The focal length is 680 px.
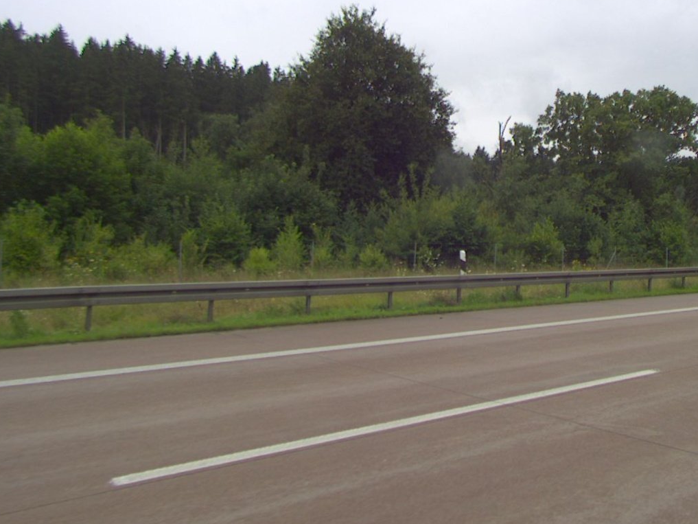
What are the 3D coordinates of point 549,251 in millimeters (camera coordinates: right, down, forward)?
(11276, -561, 37228)

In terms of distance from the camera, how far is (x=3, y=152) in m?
30.0

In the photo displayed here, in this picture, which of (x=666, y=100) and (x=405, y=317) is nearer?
(x=405, y=317)

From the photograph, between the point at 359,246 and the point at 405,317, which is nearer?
the point at 405,317

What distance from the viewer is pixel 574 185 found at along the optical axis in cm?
5108

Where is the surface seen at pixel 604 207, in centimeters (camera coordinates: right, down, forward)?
(1954, -399, 5010)

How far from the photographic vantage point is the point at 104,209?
3275 centimetres

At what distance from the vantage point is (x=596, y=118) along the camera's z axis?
53.8m

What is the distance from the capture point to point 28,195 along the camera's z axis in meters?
32.5

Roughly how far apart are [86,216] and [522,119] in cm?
4493

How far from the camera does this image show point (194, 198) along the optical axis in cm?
3597

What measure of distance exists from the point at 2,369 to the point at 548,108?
58.0m

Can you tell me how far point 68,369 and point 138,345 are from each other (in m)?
1.68

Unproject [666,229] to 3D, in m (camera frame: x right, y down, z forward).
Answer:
(23.02, -2.21, 46.91)

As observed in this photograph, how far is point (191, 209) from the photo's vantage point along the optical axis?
111 feet

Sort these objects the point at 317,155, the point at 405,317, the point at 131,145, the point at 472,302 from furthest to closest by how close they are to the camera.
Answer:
the point at 317,155 > the point at 131,145 > the point at 472,302 > the point at 405,317

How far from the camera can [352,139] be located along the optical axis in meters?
42.7

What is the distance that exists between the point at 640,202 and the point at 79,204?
36451mm

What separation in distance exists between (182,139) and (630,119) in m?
33.2

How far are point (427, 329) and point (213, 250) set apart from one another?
21616 mm

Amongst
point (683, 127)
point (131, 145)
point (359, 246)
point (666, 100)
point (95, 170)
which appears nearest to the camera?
point (95, 170)

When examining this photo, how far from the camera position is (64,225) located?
30960mm

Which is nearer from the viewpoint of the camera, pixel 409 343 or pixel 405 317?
pixel 409 343
